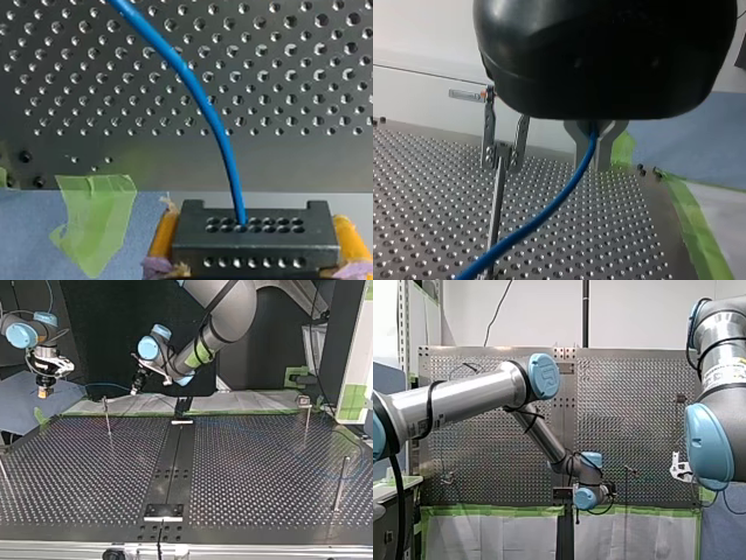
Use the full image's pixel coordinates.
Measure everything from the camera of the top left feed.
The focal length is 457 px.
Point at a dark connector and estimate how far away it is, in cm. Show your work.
Position in the image: (254, 236)
Edges: (173, 237), (337, 239)
Span in pixels = √((337 - 173)² + (239 - 237)²) = 164 px
Actual span ≈ 4.1 cm
Depth = focal length × actual span / span in pixels = 457 × 4.1 / 164 = 11.4 cm
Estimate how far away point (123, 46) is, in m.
0.323
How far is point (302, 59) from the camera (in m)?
0.321
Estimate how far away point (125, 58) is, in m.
0.329
